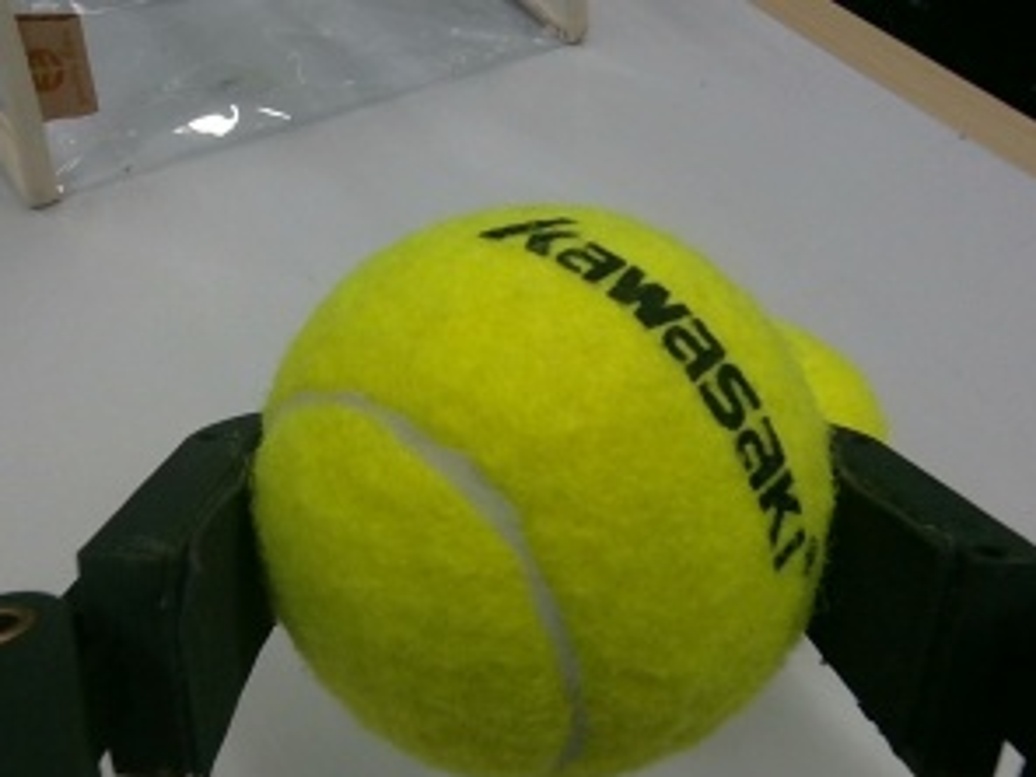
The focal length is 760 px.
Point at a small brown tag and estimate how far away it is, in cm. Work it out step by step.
Position in the image: (57, 78)
Opposite edges: (31, 69), (86, 57)
Size in pixels = √((86 - 31)² + (69 - 57)²) = 56 px
Actual size ≈ 1.6 cm
Depth = focal length · actual size / size in pixels = 760 · 1.6 / 56 = 21.7 cm
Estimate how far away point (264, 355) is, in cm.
22.6
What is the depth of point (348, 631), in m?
0.073
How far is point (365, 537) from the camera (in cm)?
7.0
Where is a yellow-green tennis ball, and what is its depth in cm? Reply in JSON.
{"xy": [547, 477], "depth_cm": 6.5}
